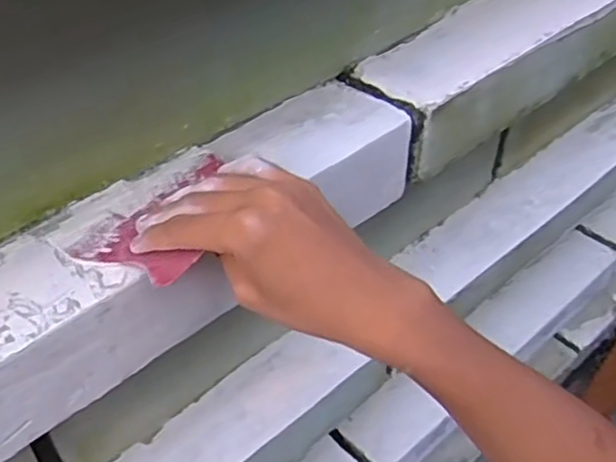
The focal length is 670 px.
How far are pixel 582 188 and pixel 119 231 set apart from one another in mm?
677

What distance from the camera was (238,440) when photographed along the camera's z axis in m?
0.622

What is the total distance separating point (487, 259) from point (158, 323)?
0.471 m

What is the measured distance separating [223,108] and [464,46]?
0.755ft

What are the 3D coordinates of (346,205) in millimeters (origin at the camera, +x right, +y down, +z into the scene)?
(27, -19, 490)

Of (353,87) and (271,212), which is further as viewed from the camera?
(353,87)

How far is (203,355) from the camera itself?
651 millimetres

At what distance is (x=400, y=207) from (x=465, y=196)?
0.430 feet

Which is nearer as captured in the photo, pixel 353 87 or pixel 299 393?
pixel 353 87

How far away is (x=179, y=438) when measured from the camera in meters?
0.626

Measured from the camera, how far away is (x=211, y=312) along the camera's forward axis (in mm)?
464

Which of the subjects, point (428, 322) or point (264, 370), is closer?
point (428, 322)

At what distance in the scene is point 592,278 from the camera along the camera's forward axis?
47.94 inches

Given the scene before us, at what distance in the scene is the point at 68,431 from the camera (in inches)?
21.26

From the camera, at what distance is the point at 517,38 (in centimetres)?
59.3

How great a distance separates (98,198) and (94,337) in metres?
0.101

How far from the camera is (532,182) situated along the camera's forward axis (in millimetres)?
899

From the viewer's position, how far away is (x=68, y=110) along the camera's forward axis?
1.375 ft

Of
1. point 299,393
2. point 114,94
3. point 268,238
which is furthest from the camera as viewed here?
point 299,393

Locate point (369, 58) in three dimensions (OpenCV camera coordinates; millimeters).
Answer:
(51, -149, 574)

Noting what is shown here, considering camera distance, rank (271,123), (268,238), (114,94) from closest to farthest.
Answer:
(268,238), (114,94), (271,123)

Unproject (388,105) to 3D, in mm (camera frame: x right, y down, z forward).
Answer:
(61, -98, 523)

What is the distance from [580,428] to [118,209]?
310 mm
